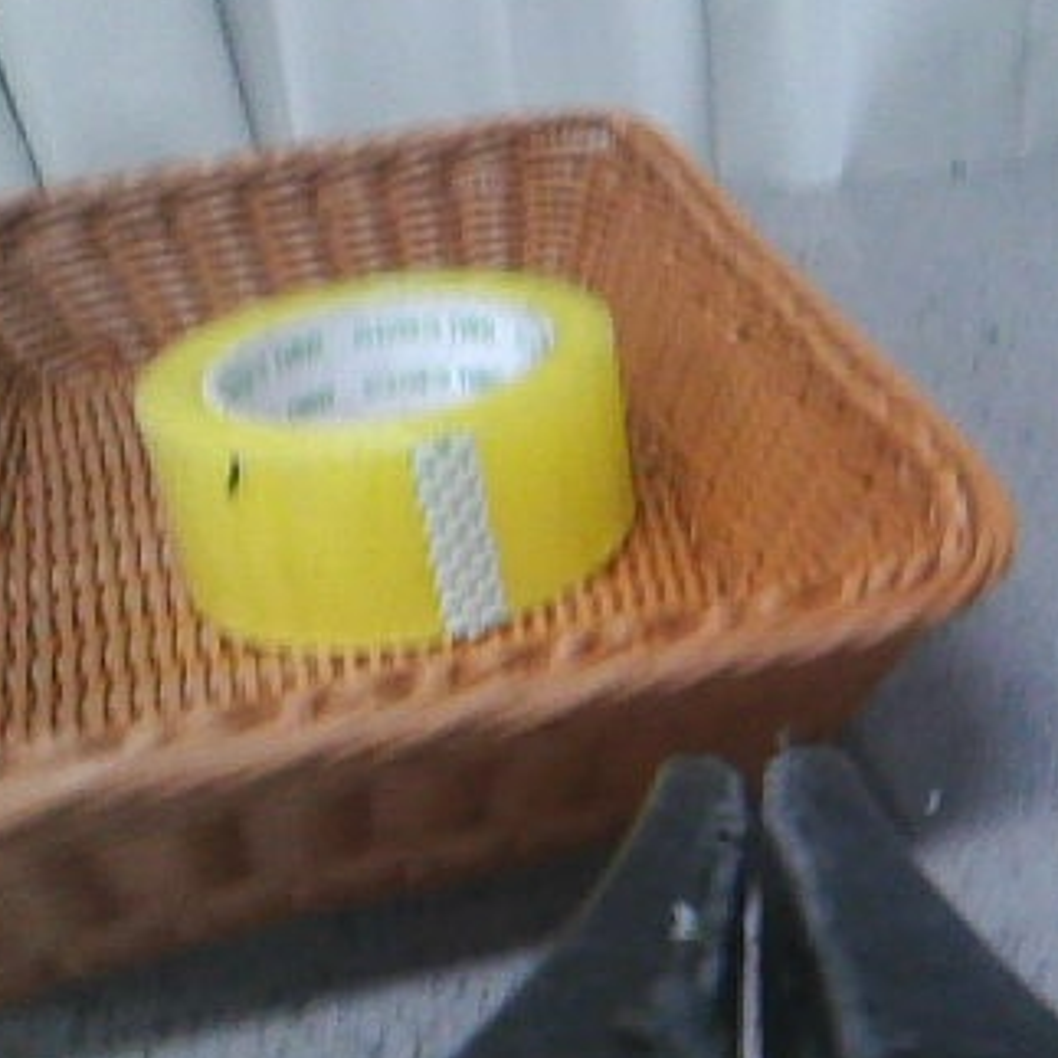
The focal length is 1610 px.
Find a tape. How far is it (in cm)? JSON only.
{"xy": [391, 450], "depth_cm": 33.1}
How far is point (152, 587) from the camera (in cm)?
39.2
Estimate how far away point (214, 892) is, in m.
0.280
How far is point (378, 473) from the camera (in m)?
0.333
